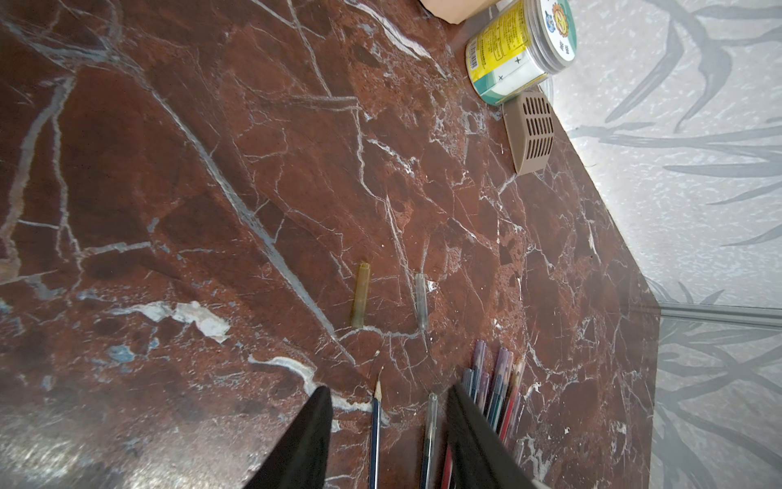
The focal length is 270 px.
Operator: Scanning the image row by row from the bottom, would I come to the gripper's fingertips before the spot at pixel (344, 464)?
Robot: No
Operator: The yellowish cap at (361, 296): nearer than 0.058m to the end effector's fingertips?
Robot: No
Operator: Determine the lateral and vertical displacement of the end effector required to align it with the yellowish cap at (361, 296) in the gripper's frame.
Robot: 0.021m to the left / 0.044m down
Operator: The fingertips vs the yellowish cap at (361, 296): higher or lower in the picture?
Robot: Lower
